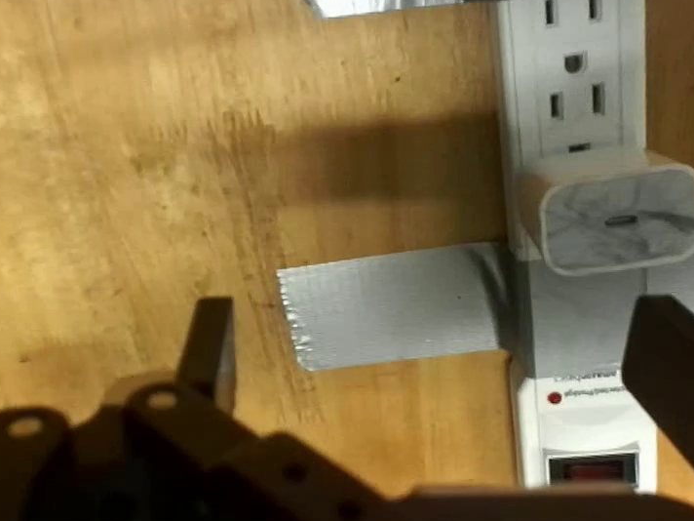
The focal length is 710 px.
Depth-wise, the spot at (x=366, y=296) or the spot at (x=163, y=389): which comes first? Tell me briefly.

The spot at (x=163, y=389) sits closer.

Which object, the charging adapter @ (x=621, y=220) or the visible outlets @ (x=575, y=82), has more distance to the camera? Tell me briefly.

That would be the visible outlets.

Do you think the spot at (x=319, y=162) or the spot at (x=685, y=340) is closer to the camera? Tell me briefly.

Should be the spot at (x=685, y=340).

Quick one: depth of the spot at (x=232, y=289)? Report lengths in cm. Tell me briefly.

It's roughly 29.6 centimetres from the lens.

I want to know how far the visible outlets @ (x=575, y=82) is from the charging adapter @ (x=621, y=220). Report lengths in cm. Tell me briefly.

approx 5.8 centimetres

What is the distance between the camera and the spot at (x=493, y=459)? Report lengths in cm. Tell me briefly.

I'd say 31.5 centimetres.

